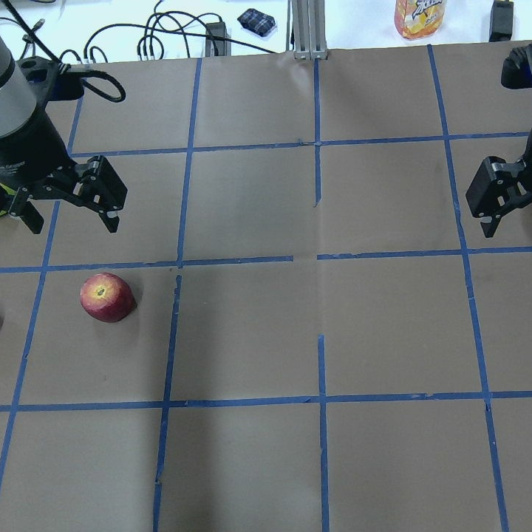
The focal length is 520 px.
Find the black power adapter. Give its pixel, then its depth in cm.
(500, 18), 115.8 cm
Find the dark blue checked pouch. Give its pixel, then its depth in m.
(259, 23), 1.208 m
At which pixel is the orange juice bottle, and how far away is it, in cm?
(412, 18), 114.3 cm
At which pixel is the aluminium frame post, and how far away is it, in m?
(307, 16), 0.975 m
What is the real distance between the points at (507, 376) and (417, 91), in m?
0.571
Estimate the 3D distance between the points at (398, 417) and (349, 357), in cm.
11.5
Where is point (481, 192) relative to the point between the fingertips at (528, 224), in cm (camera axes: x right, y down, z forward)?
-7.5, -2.4, -7.2
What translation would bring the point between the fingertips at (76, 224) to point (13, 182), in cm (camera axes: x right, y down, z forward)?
-0.6, -3.1, -12.1
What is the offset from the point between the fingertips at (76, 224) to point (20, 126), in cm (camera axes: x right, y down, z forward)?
2.5, -7.3, -16.4
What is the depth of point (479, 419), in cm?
76.5
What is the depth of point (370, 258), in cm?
87.3
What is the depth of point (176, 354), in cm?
83.0
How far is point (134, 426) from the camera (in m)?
0.784
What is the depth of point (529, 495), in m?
0.716
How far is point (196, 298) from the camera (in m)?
0.866
